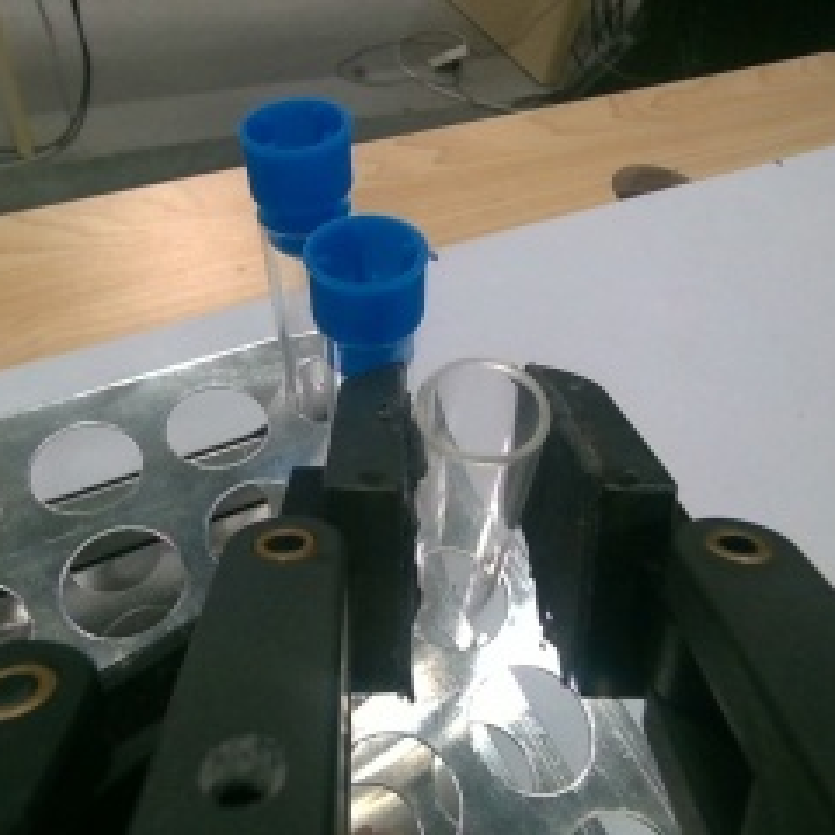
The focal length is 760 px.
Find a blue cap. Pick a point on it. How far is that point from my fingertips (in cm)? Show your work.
Where the fingertips would meet: at (452, 430), depth ≈ 11.2 cm
Blue cap: at (367, 248), depth ≈ 8.5 cm
Ahead = object depth - fingertip depth = 8.5 - 11.2 = -2.7 cm
Right of the fingertips ≈ -1.2 cm
Down from the fingertips ≈ -2.1 cm
Distance = √(ahead² + right² + down²) = √((-2.7)² + (-1.2)² + (-2.1)²) = 3.6 cm
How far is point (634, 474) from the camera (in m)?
0.079
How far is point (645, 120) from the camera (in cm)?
41.6
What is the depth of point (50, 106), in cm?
149.4
